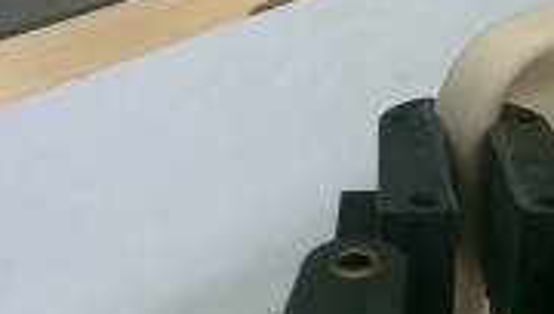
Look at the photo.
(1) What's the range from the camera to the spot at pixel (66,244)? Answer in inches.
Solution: ~12.9 in
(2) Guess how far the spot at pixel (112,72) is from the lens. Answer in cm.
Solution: ~42.3 cm
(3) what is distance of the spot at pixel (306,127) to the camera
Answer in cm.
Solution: ~38.2 cm
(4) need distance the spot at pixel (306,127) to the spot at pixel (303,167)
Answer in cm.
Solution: ~3.2 cm
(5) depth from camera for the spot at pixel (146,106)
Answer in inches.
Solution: ~15.7 in
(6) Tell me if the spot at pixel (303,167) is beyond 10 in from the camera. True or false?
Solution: true
